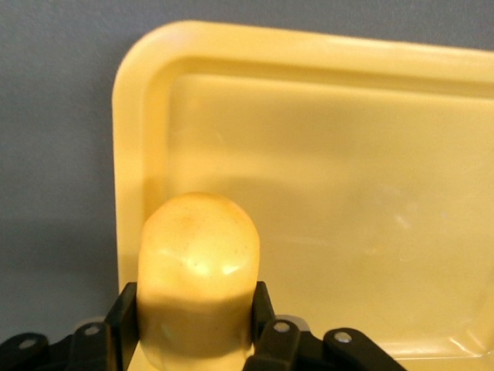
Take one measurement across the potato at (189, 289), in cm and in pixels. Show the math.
Real size ≈ 4.8 cm
Endpoints: (137, 284), (253, 297)
Size in the image = √((253 - 137)² + (297 - 284)²) = 117 px
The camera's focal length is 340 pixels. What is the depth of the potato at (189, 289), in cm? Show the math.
Depth = focal length × real size / size in the image = 340 × 4.8 / 117 = 13.9 cm
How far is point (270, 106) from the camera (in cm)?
19.0
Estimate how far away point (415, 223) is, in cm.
23.4
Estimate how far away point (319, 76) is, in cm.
17.9
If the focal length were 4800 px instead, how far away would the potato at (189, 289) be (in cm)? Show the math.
Depth = focal length × real size / size in the image = 4800 × 4.8 / 117 = 196.9 cm
